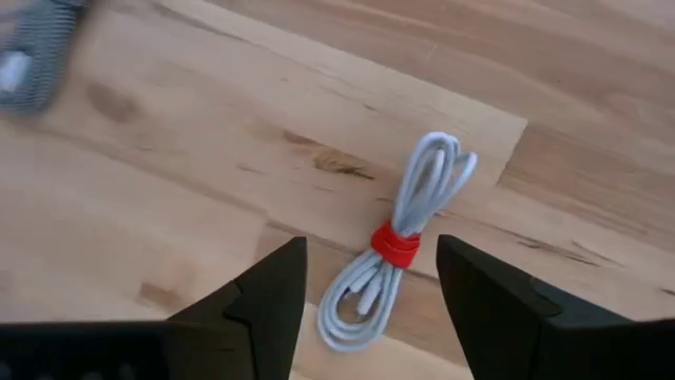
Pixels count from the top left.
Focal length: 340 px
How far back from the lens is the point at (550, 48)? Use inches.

Roughly 5.8 inches.

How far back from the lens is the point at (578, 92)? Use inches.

Roughly 5.8 inches.

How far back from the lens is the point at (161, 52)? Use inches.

Roughly 7.0 inches.

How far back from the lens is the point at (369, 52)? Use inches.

Roughly 6.3 inches.

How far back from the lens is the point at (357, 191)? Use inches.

Roughly 7.0 inches.

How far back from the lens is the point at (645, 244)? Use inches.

Roughly 6.2 inches.

